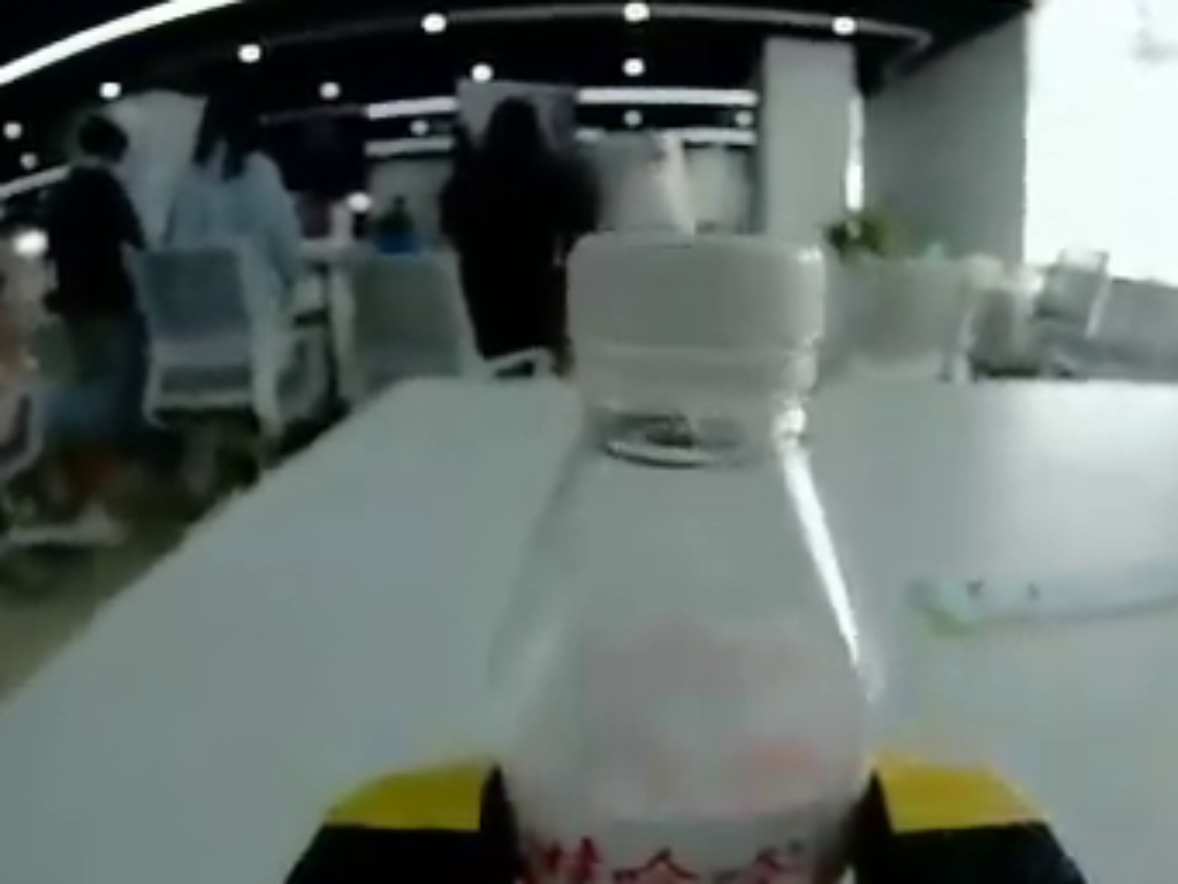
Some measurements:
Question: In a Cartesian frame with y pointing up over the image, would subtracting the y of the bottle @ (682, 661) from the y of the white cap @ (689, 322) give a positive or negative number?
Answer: Positive

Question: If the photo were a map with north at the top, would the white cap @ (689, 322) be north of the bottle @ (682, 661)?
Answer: Yes

